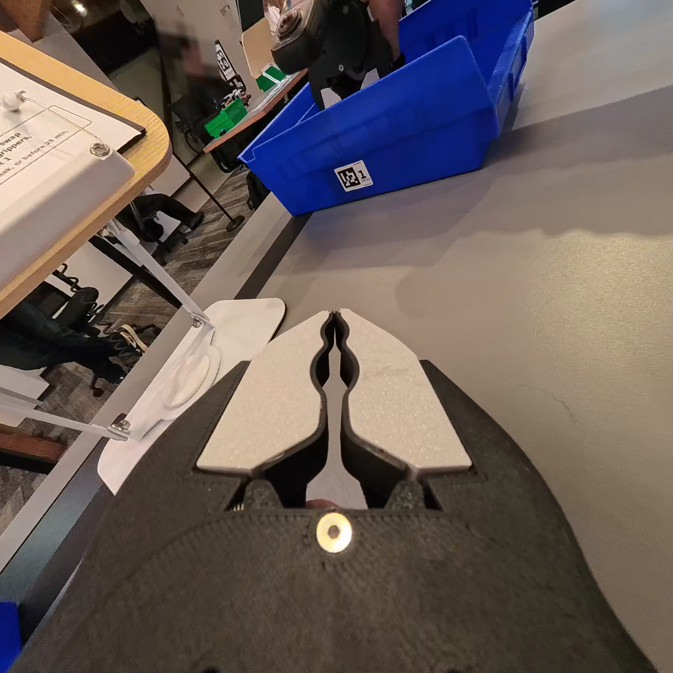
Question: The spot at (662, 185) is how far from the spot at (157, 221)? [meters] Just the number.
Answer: 4.73

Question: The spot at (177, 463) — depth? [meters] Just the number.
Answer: 0.06

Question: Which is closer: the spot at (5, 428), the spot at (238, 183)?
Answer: spot at (5, 428)

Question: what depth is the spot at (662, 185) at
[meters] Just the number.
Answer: 0.17

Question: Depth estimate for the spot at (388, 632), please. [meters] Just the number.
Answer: 0.04

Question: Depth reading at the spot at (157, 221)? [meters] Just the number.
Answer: 3.83

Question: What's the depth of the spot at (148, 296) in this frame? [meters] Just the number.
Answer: 3.16

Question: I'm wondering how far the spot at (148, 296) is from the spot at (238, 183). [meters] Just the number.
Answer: 2.20

